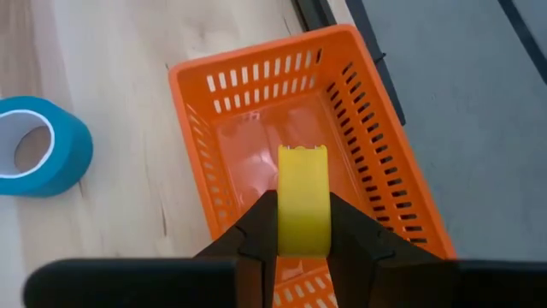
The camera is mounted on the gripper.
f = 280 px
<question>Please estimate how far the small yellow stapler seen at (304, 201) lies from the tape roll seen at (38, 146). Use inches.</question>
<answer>Straight line: 7.9in.</answer>
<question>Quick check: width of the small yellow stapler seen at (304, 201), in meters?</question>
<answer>Roughly 0.017m.</answer>
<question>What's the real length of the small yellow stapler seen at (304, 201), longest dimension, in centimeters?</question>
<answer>Around 3.5cm, longest side.</answer>
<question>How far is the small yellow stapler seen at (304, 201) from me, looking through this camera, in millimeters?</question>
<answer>88mm, roughly.</answer>
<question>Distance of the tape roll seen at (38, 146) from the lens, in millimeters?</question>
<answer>189mm from the camera.</answer>
